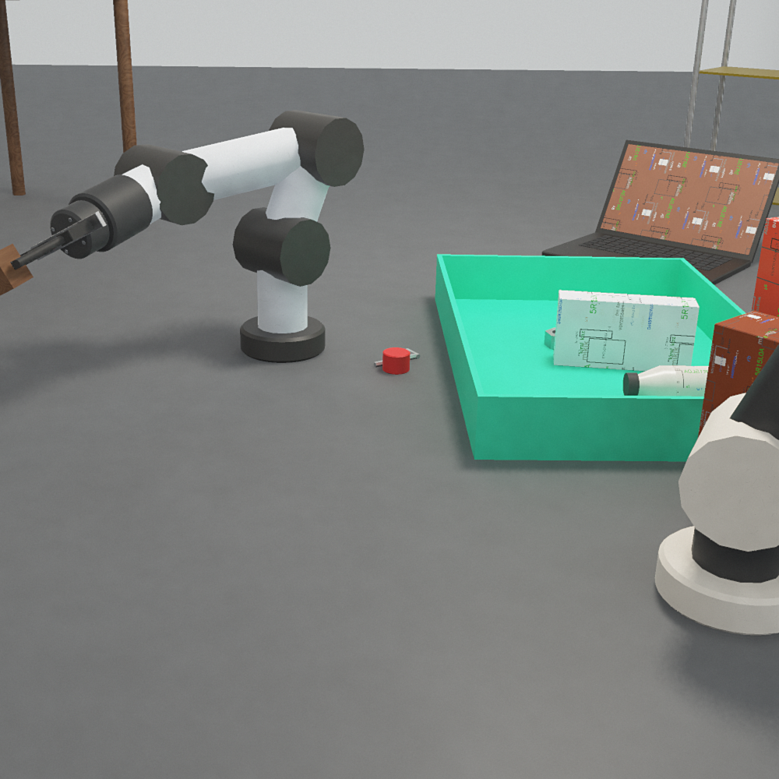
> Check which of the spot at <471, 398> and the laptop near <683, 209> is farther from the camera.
laptop near <683, 209>
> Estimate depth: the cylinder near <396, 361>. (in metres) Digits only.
1.38
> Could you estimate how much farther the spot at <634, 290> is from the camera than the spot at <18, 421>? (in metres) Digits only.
0.49
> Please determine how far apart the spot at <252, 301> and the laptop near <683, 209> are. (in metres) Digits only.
0.89
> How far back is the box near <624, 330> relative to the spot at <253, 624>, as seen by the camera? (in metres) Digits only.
0.54
